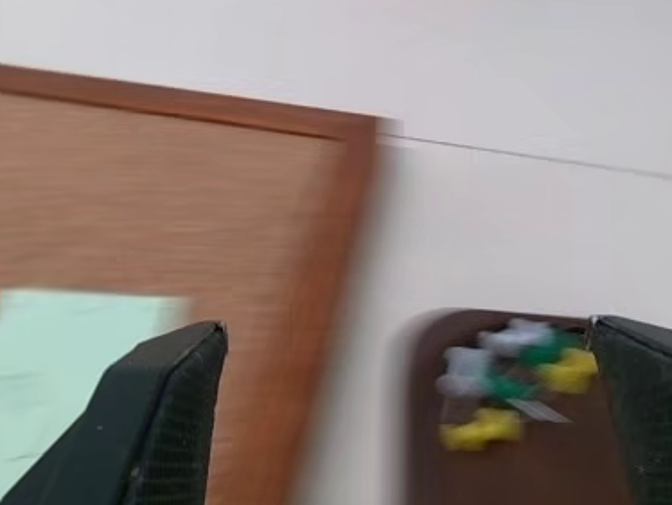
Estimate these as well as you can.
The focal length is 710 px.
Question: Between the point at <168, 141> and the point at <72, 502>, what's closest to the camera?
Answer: The point at <72, 502>.

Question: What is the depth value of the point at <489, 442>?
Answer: 17.9 cm.

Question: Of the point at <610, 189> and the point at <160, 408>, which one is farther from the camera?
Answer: The point at <610, 189>.

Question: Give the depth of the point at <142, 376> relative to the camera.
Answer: 7.6 cm.

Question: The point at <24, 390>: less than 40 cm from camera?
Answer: Yes.

